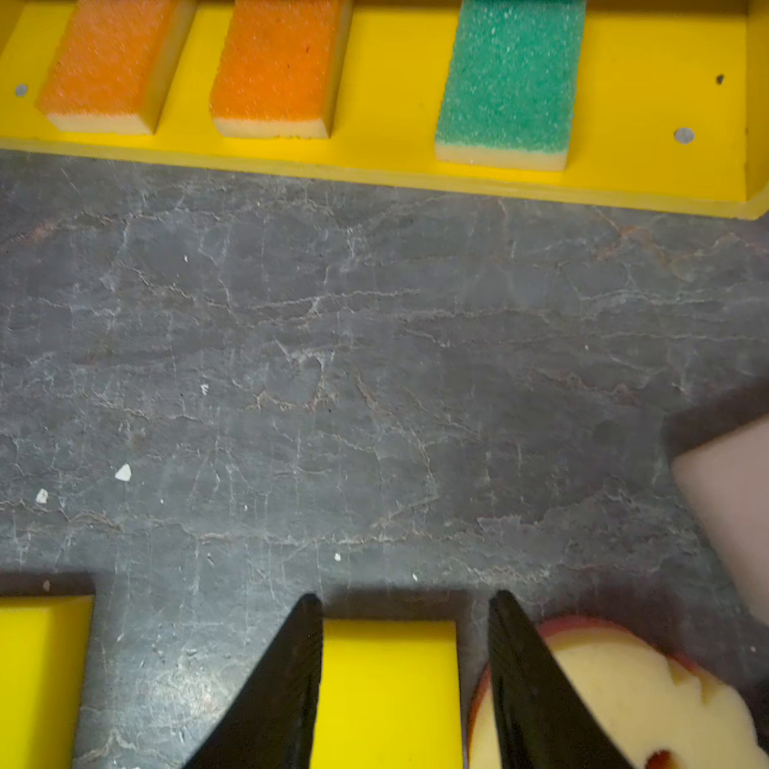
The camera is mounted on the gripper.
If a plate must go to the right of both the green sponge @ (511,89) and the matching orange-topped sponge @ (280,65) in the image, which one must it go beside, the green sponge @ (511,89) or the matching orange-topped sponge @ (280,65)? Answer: the green sponge
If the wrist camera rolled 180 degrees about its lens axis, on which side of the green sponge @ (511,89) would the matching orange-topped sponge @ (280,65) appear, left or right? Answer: right
